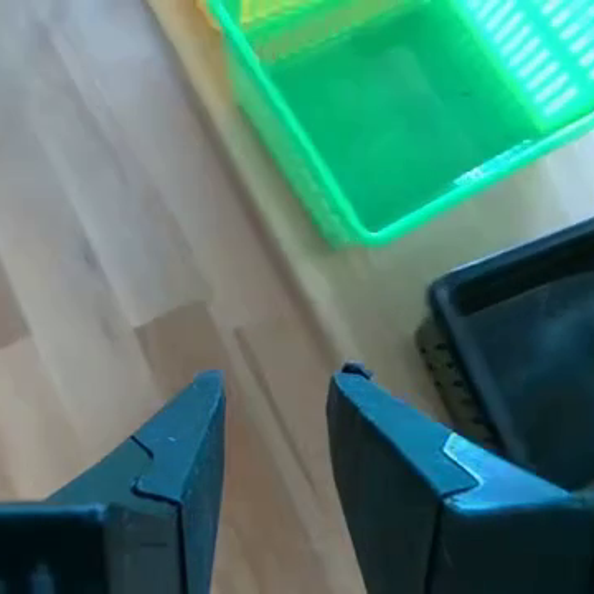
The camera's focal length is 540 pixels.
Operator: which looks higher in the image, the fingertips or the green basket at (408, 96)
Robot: the green basket at (408, 96)
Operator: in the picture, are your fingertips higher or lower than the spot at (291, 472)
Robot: higher
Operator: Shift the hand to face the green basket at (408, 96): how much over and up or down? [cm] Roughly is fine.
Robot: 7 cm right, 6 cm up
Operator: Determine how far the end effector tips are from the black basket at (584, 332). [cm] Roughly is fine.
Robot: 21 cm
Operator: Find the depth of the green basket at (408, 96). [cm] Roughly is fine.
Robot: 26 cm
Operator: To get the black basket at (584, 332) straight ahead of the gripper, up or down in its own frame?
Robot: down
